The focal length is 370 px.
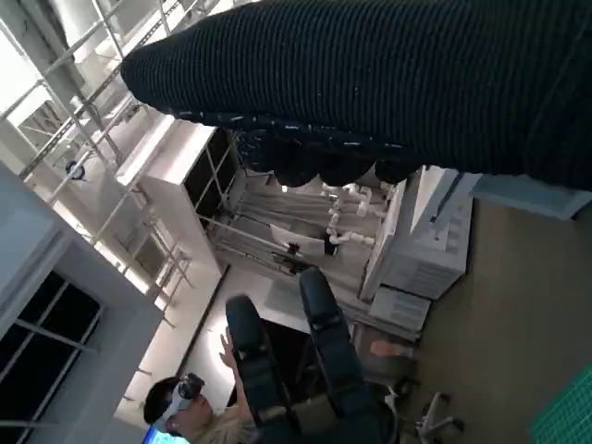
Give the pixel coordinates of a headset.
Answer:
(191,386)

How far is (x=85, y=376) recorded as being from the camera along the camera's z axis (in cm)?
307.4

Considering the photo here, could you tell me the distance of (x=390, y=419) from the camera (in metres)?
2.48

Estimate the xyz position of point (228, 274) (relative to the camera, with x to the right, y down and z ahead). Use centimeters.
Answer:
(-85.5, 69.4, 482.3)

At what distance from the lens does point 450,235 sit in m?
3.29

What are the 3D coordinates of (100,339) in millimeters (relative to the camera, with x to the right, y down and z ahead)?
(-1696, 1031, 3227)

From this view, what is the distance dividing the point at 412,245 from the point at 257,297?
7.162 ft

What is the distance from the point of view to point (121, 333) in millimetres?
3231

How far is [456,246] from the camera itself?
322.7 cm

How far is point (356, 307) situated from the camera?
4.34m

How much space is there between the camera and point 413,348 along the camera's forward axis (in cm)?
403.0

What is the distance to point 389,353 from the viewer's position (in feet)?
13.33
